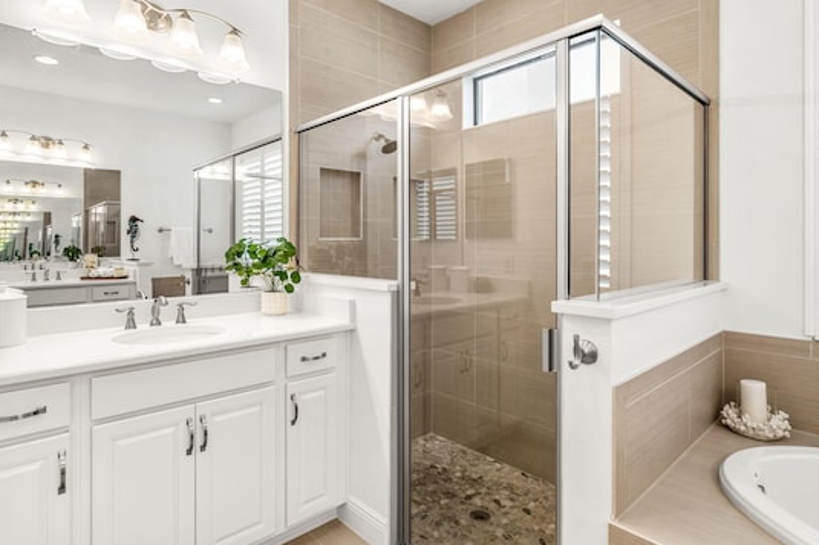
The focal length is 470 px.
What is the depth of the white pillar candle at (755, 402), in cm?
185.5
